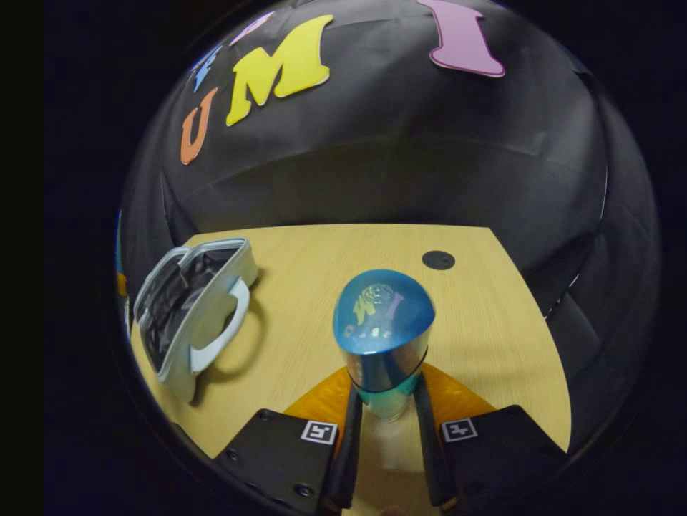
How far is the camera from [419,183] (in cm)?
51.2

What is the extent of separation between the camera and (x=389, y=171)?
0.517 meters

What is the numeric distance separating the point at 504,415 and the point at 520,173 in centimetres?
58.0

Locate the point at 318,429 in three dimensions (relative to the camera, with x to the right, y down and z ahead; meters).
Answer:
(-0.013, 0.071, 0.065)

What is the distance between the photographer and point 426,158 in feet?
1.543

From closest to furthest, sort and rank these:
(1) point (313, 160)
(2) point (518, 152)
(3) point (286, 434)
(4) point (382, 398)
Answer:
(3) point (286, 434) < (4) point (382, 398) < (2) point (518, 152) < (1) point (313, 160)

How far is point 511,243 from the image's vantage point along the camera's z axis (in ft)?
1.700

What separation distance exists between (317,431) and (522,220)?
644 millimetres

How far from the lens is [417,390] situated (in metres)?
0.100

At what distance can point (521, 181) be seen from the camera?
416mm

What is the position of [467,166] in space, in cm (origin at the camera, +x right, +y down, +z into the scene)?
(27.0, -24.7, 44.8)

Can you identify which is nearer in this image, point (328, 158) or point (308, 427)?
point (308, 427)

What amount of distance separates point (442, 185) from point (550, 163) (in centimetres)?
29.7

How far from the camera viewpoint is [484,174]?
0.443 m

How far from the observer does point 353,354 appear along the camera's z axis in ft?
0.231

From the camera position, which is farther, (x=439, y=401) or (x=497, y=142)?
(x=497, y=142)

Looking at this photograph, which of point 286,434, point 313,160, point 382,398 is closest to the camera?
point 286,434

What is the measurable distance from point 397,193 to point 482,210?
217mm

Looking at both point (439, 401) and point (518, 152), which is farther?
point (518, 152)

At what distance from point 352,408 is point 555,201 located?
26.20 inches

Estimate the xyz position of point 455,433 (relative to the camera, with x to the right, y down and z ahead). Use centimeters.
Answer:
(3.6, 7.0, 5.3)

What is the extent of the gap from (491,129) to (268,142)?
0.557 m

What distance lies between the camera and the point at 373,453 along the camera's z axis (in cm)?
13.7
